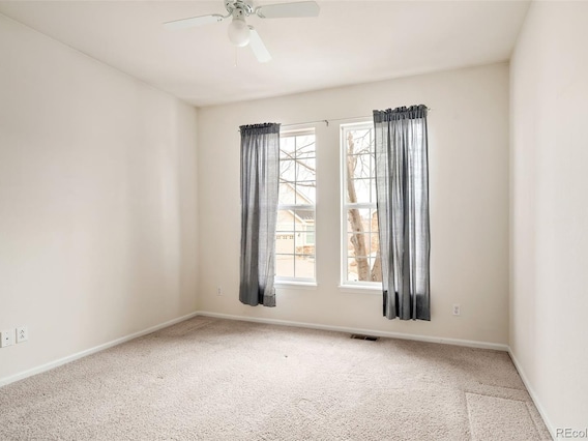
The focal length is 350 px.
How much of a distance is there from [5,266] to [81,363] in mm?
982

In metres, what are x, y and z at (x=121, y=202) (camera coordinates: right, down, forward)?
(-1.68, -0.18, 3.41)

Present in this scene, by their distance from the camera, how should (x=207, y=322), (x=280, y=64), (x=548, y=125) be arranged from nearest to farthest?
1. (x=548, y=125)
2. (x=280, y=64)
3. (x=207, y=322)

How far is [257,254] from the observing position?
4000mm

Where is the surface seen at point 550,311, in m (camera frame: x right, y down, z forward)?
(1.41, 0.50, 1.95)

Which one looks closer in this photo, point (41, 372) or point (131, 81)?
point (41, 372)

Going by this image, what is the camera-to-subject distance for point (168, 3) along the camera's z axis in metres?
2.33

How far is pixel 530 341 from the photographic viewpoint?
2.38 meters

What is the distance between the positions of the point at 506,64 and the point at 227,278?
3640 millimetres

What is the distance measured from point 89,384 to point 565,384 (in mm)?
2916

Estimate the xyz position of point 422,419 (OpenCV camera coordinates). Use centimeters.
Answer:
(75, 117, 207)

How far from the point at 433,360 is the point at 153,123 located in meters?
3.58

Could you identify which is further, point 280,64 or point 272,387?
point 280,64

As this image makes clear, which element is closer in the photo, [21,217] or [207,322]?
[21,217]

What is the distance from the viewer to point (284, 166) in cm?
417

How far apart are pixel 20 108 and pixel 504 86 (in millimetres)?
3984

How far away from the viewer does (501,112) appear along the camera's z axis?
3.19 meters

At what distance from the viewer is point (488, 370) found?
274 cm

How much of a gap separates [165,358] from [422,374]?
211cm

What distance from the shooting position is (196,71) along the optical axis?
134 inches

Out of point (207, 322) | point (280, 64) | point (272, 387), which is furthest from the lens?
point (207, 322)

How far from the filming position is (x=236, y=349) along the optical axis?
127 inches

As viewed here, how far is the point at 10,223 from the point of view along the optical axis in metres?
2.50
